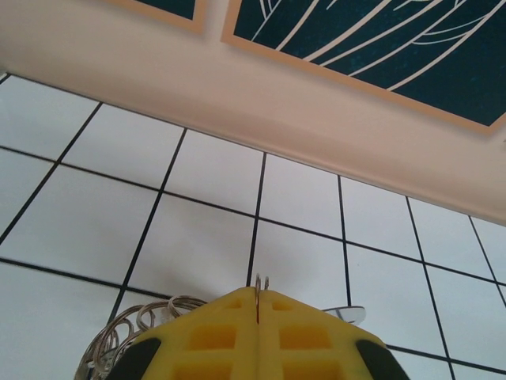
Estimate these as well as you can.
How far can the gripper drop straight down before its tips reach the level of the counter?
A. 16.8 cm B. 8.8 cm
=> A
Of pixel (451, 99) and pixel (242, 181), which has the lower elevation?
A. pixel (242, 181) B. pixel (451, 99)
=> A
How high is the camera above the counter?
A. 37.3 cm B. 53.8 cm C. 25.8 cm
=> C
